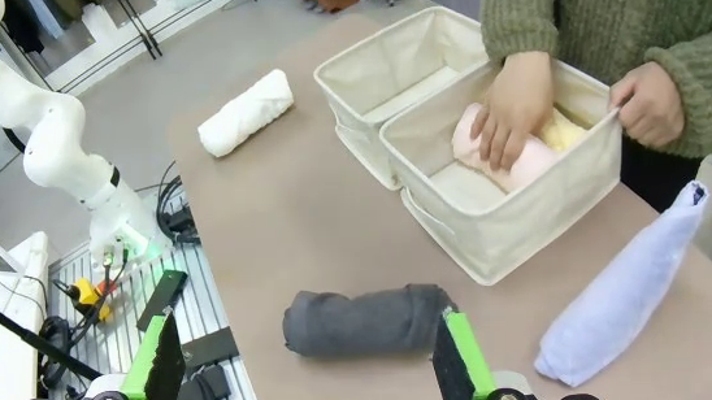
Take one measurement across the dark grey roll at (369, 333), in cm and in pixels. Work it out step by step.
True size ≈ 7.3 cm
Edges: (368, 294), (371, 355)
Apparent size = √((371 − 368)² + (355 − 294)²) = 61 px
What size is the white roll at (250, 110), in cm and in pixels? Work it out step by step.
True size ≈ 21.6 cm
Edges: (203, 146), (288, 83)
Apparent size = √((288 − 203)² + (146 − 83)²) = 106 px
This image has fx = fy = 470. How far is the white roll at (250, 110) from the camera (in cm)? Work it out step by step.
Distance from the camera = focal length × true size / apparent size = 470 × 21.6 / 106 = 95.8 cm
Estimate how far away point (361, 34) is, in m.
1.105
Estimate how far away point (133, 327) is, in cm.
95.2
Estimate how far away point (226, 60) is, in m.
3.384
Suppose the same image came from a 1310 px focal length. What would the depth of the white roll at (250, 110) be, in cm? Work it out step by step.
Distance from the camera = focal length × true size / apparent size = 1310 × 21.6 / 106 = 266.9 cm
